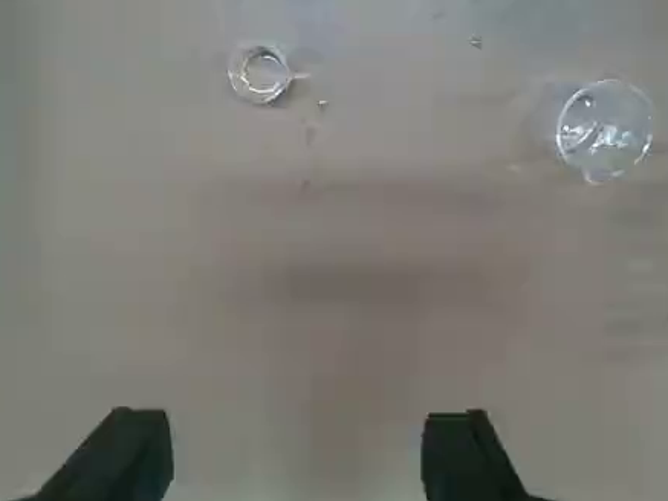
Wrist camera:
Who's closer to the camera, the spot at pixel 28,472 or the graduated cylinder at 603,129?
=> The graduated cylinder at 603,129
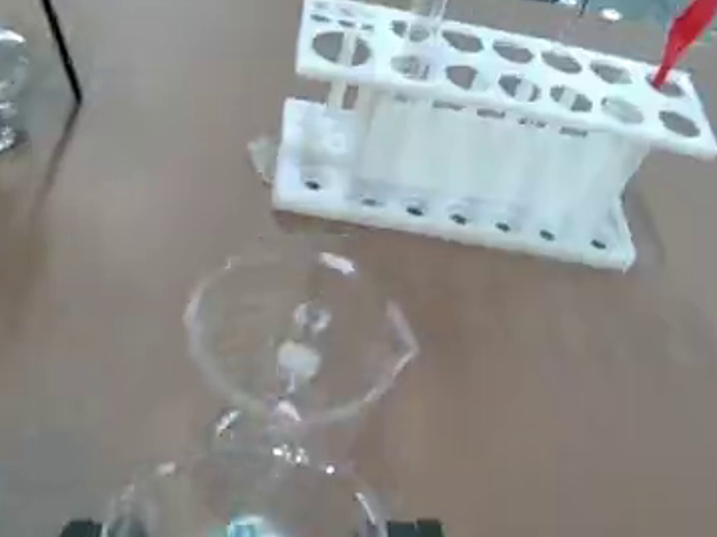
Who's closer to the camera, the spot at pixel 261,97 or the spot at pixel 609,487?
=> The spot at pixel 609,487
